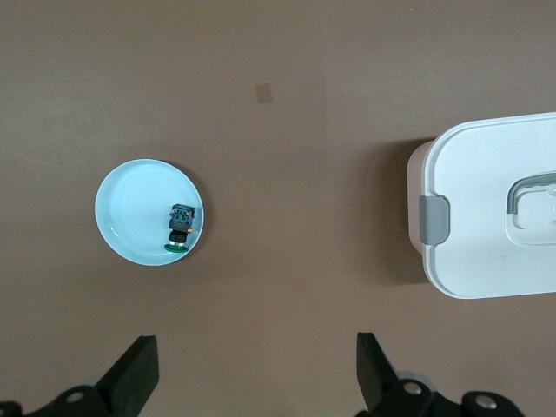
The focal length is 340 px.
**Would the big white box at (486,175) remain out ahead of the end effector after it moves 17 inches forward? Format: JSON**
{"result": false}

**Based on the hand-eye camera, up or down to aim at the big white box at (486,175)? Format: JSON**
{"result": "up"}

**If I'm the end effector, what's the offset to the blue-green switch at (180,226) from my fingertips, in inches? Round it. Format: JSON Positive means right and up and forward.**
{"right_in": -6, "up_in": 0, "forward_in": 16}

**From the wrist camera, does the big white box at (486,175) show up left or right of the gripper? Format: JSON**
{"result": "right"}

